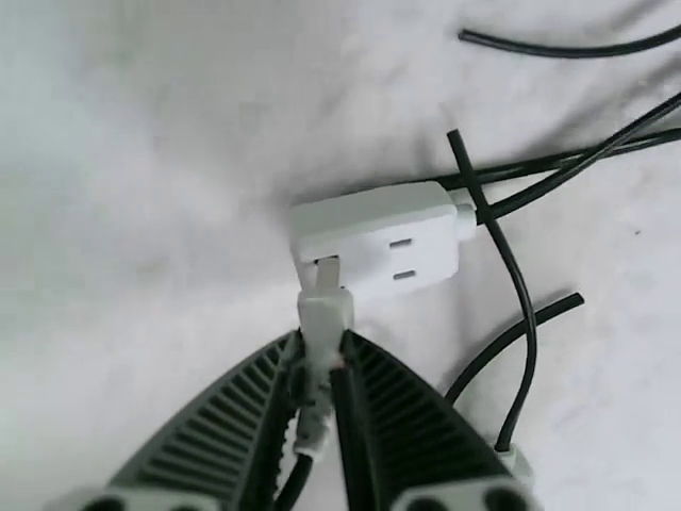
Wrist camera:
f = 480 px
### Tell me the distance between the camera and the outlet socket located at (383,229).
5.6 inches

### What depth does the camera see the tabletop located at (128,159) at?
5.9 inches

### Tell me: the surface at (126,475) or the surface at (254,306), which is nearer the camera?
the surface at (126,475)

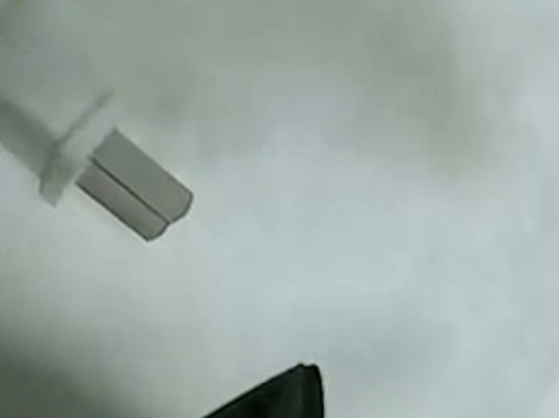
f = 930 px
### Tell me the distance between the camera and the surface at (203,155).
6.1 inches

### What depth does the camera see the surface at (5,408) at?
7.3 inches

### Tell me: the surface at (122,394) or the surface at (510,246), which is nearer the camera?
the surface at (510,246)

